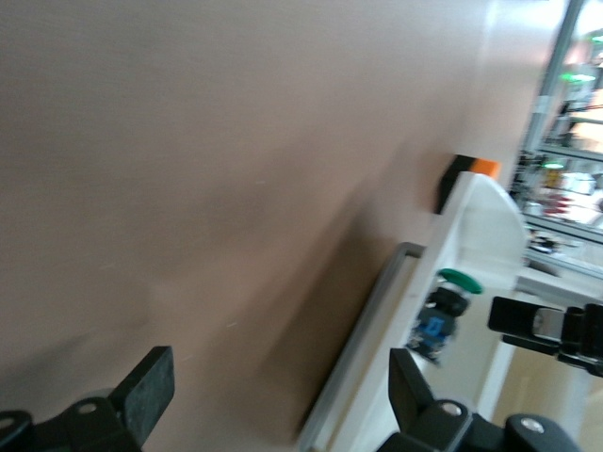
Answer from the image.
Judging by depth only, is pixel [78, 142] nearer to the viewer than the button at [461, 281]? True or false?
True
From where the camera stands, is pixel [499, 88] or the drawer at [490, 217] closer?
That's the drawer at [490, 217].
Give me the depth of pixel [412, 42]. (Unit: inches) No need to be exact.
Around 13 in.
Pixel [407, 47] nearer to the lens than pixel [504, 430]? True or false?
False
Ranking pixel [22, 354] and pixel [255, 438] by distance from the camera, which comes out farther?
Pixel [255, 438] is farther.
